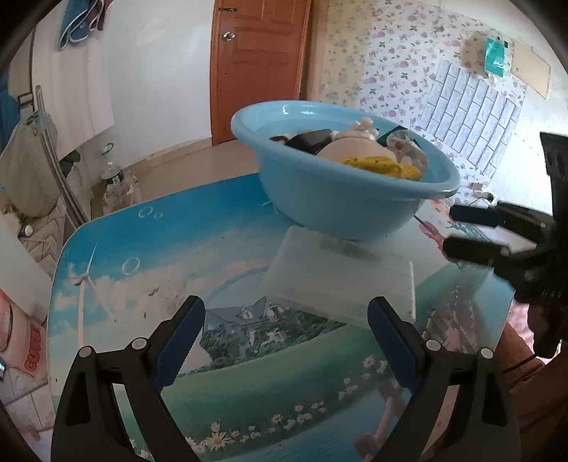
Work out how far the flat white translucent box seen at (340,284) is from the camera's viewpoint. 175 mm.
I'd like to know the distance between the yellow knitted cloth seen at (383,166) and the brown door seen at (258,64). 1757 mm.
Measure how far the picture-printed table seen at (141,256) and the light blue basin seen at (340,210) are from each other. 184 mm.
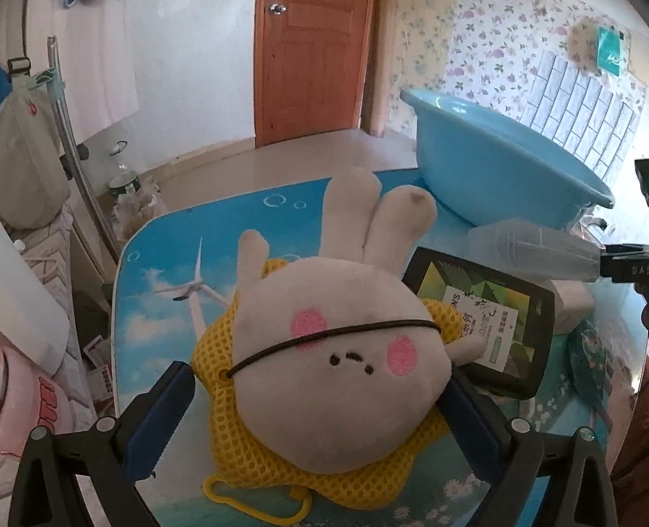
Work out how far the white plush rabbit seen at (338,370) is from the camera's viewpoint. 71 mm.
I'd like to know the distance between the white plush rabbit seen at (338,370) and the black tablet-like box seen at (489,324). 85 mm.
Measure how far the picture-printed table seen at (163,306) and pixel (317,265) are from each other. 113 mm.
